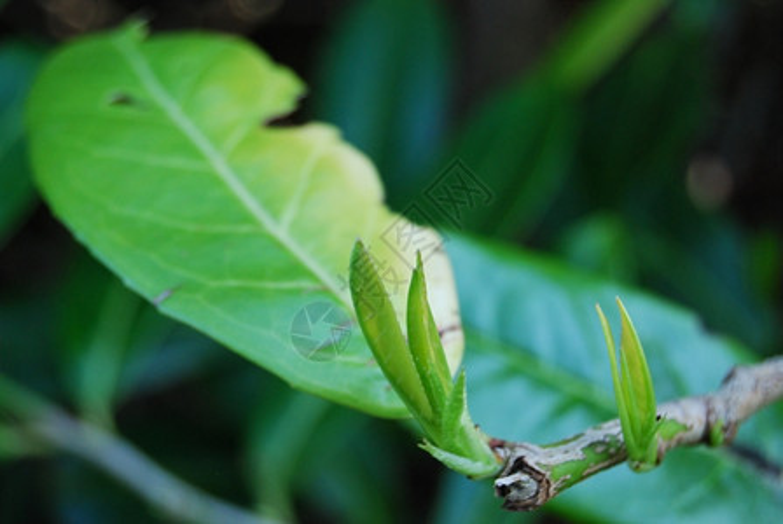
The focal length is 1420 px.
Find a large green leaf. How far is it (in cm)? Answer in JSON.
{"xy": [224, 203], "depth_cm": 19.8}
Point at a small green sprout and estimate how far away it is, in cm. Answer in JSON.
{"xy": [420, 369], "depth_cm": 14.8}
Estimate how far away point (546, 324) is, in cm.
22.9
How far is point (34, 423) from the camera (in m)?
0.28
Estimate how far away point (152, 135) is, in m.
0.21
